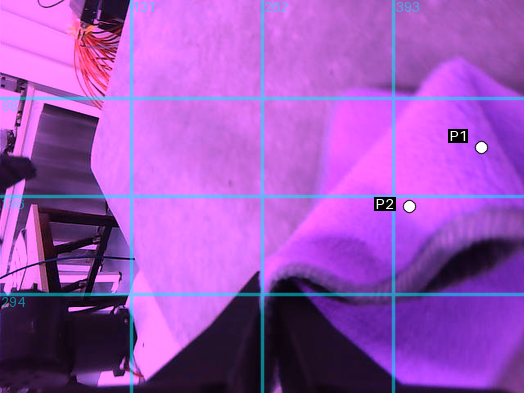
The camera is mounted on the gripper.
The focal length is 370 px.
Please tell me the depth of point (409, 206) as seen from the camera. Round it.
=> Roughly 11cm
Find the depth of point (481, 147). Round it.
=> Roughly 12cm
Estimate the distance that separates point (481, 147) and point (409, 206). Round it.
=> Roughly 3cm
